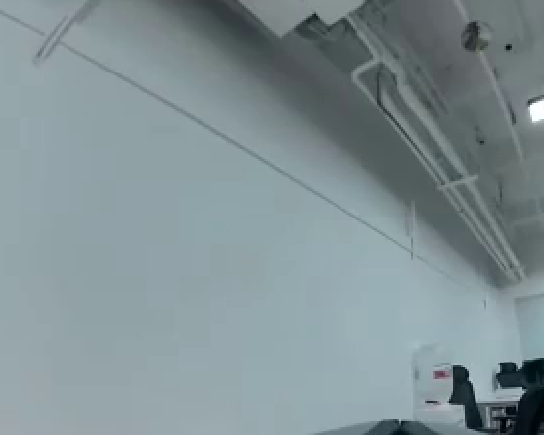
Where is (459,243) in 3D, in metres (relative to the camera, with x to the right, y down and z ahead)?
(2.389, 0.274, 3.380)

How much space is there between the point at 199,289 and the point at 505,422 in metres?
3.02

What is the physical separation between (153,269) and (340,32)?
63.87 inches

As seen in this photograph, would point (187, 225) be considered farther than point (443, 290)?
No

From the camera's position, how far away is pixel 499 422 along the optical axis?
1.99 meters

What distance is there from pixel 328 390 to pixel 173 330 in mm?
811

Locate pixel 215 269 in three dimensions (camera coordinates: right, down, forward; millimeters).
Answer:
(-228, 199, 1251)

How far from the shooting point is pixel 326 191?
73.73 inches

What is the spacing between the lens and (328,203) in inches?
72.80

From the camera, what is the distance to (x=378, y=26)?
1.71 metres

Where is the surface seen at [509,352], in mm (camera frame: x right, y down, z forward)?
(3965, 2316, 3710)

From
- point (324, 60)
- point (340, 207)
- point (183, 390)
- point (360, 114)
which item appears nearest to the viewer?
point (183, 390)

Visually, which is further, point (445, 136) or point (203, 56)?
point (445, 136)

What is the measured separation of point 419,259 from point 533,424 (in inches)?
67.52

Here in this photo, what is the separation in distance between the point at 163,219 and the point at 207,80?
75.2cm

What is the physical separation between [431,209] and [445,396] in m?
2.06

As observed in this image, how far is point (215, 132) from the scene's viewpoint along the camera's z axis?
148.1 cm

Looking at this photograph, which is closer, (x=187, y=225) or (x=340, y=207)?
(x=187, y=225)

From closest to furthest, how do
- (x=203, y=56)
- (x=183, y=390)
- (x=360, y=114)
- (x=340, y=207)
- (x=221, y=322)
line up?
(x=183, y=390) < (x=221, y=322) < (x=203, y=56) < (x=340, y=207) < (x=360, y=114)

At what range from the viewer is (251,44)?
185.0 cm

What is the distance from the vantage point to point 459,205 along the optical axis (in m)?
2.60

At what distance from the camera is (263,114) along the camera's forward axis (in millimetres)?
1725

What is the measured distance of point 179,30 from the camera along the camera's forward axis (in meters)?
1.52
